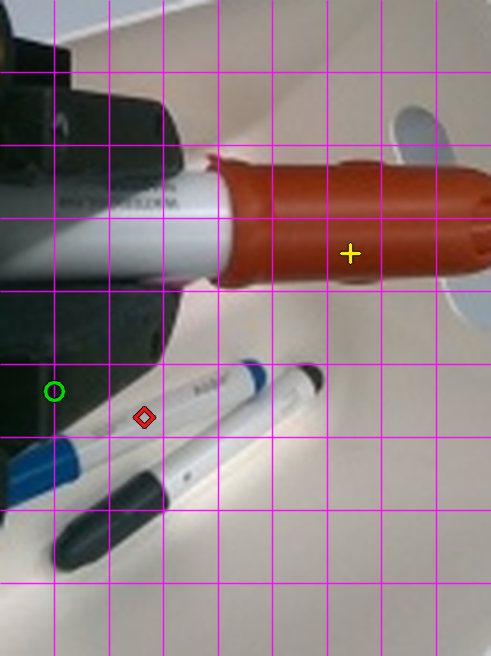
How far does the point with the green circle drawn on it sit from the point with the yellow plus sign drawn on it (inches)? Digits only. 2.0
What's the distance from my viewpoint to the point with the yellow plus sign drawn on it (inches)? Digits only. 4.4
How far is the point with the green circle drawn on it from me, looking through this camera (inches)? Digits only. 2.9
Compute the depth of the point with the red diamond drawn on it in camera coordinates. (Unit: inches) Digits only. 12.7
